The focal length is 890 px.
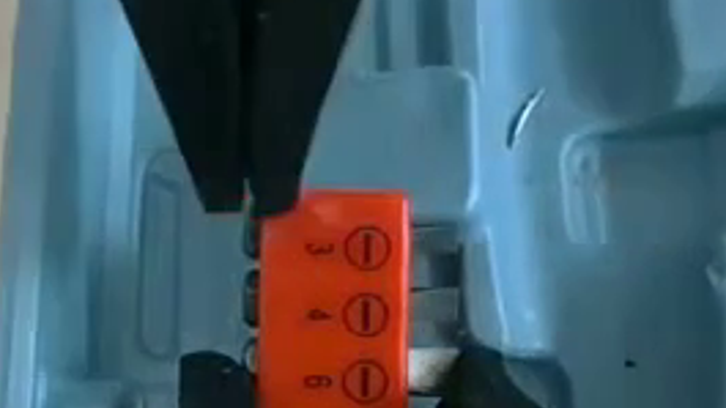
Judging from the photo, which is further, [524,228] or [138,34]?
[524,228]

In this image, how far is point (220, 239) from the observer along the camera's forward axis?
4.75 inches

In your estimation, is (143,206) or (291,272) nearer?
(291,272)

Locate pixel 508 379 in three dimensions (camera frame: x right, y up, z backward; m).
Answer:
(0.016, -0.019, -0.099)

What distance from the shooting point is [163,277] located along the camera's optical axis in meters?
0.120

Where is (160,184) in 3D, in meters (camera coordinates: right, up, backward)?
(-0.029, 0.003, -0.124)

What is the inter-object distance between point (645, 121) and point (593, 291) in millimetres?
23

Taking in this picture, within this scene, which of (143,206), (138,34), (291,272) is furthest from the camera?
(143,206)

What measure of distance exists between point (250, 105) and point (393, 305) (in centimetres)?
2.8

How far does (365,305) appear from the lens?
0.097 m

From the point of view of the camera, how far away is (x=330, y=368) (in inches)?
3.79

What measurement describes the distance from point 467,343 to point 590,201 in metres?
0.025

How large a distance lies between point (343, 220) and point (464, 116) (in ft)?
0.079

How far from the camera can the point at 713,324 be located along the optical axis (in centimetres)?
10.6

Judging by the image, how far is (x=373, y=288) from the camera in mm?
97

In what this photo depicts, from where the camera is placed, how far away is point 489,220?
0.110 m

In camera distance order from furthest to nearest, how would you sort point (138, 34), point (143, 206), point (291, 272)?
point (143, 206), point (291, 272), point (138, 34)

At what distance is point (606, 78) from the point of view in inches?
4.71

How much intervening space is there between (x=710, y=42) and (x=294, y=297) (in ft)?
0.203

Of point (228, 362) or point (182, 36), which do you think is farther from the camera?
point (228, 362)

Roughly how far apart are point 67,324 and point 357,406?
44mm

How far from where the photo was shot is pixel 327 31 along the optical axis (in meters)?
0.080

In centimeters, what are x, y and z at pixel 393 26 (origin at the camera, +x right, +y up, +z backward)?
(0.4, 2.5, -12.7)
